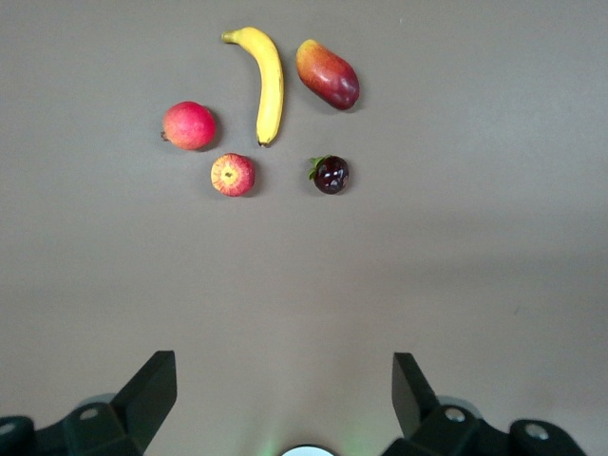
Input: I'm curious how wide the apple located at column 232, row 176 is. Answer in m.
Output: 0.068 metres.
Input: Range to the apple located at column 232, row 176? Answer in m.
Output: 0.573 metres.
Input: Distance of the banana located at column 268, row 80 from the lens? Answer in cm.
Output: 57.0 centimetres.
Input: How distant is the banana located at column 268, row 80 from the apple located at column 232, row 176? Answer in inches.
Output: 6.3 inches.
